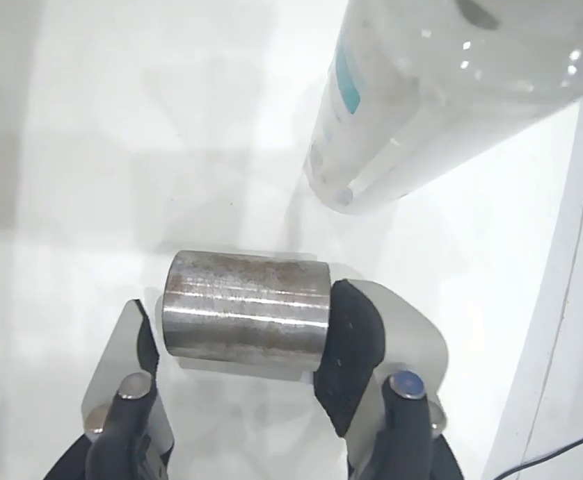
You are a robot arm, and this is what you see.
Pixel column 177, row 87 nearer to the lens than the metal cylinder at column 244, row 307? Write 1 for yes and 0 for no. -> 0
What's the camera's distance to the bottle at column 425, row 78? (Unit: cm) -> 5.1 centimeters
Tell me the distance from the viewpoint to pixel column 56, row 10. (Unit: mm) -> 138 millimeters
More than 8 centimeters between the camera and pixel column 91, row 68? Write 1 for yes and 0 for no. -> 1
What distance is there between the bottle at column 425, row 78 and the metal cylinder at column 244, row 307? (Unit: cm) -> 7.6 centimeters
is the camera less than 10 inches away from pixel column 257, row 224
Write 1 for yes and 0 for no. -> 1
